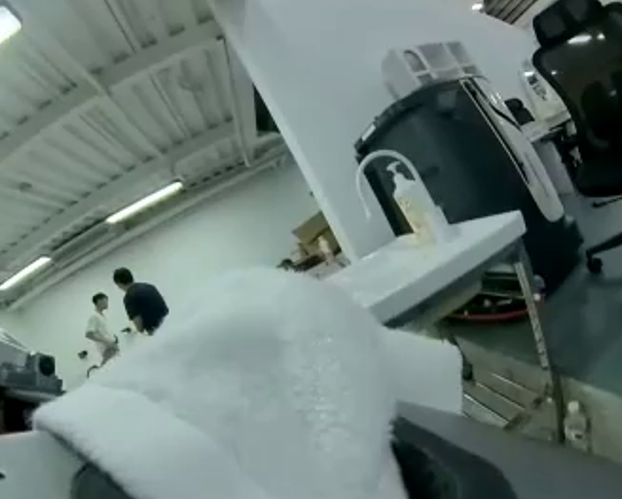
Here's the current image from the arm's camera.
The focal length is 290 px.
> How far into the scene is pixel (175, 48), counting from the camera?
180 cm
> Which is the far one, pixel (239, 35) or pixel (137, 69)?
pixel (137, 69)
> How far away does pixel (503, 139) sit from the point where this was shot?
110 cm
> Camera-to-pixel (416, 184) range?
92 cm
> Looking at this photo, what's the depth of pixel (63, 164)?
237 cm
